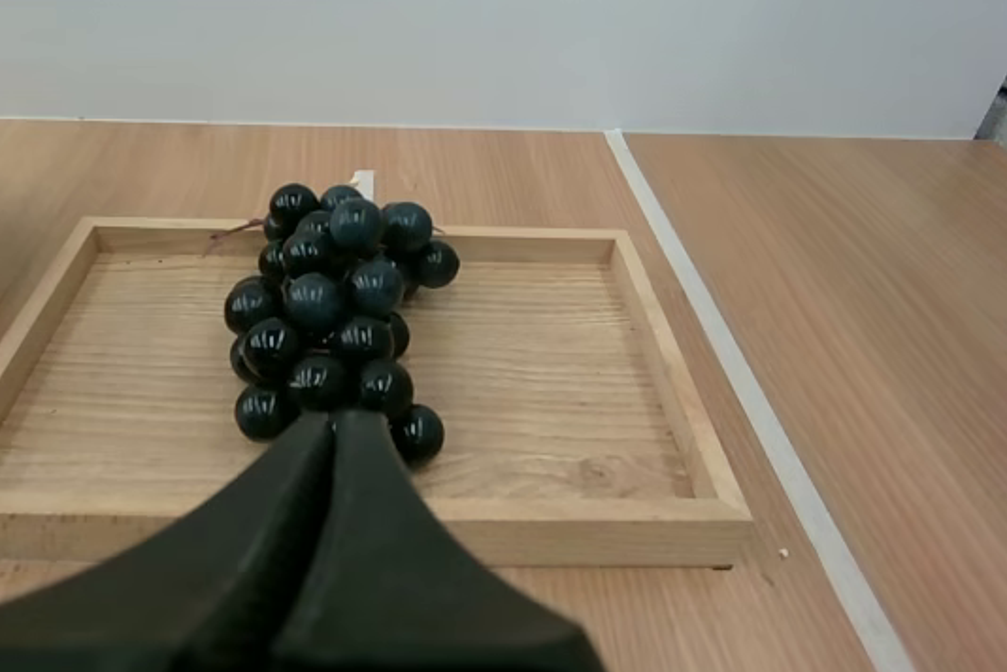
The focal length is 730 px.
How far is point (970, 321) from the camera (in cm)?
34.7
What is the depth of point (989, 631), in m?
0.226
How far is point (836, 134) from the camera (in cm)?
50.4
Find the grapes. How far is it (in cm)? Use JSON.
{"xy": [334, 306], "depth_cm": 25.6}
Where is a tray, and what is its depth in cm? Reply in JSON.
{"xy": [674, 370], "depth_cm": 28.1}
